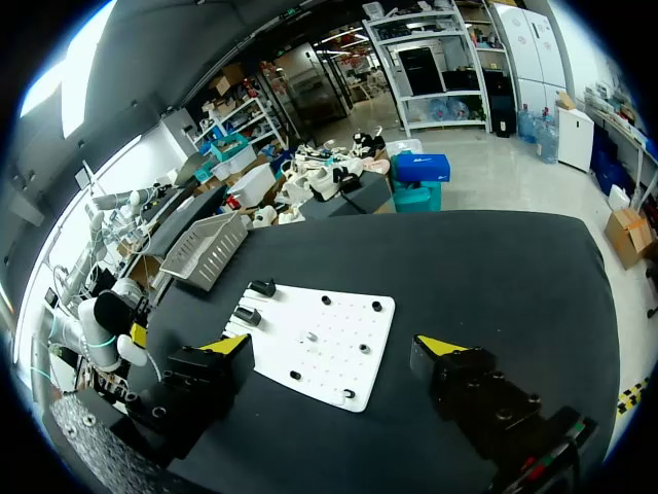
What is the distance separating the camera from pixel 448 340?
0.223m

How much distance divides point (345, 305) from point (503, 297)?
0.741ft

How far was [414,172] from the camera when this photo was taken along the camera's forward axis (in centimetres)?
114.0

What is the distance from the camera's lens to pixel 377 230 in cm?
40.0

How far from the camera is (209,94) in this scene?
9.857 feet

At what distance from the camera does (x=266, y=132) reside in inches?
124.00

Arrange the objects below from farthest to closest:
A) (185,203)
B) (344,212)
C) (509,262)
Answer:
(185,203)
(344,212)
(509,262)

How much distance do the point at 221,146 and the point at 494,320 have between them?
2.955 meters

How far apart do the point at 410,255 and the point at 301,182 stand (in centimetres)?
87.0

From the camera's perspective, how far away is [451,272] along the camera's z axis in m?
0.280

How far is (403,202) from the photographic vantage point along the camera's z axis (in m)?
1.131

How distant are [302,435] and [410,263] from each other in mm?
292

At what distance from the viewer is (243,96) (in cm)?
260.5

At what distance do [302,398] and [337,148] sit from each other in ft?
4.634

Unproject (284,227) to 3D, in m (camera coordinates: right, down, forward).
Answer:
(-0.127, -0.079, 0.545)

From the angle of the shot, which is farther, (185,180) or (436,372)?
(185,180)

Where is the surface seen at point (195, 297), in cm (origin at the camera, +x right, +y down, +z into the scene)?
(-38.6, 11.1, 51.5)

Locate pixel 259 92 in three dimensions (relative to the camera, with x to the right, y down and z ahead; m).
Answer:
(-1.164, -2.624, 2.532)

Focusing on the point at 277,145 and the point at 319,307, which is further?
the point at 277,145

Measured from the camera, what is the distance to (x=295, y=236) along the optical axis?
1.634 feet

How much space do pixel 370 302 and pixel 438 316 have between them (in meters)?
0.097

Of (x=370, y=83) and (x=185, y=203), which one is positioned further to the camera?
(x=370, y=83)

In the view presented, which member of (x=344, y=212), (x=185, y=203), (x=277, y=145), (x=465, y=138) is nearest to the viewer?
(x=344, y=212)
